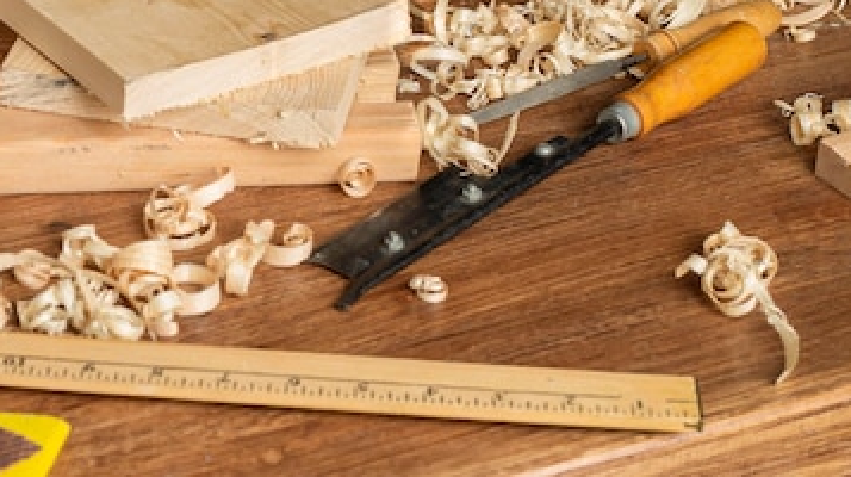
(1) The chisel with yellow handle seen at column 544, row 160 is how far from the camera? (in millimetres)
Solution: 1204
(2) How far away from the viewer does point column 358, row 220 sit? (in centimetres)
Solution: 117.6
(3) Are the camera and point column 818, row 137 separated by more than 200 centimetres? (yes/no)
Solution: No.
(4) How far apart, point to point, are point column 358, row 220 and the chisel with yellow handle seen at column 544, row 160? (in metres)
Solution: 0.090
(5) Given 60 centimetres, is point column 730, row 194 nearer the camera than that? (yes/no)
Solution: No.
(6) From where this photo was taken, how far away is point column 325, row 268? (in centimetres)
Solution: 114.4
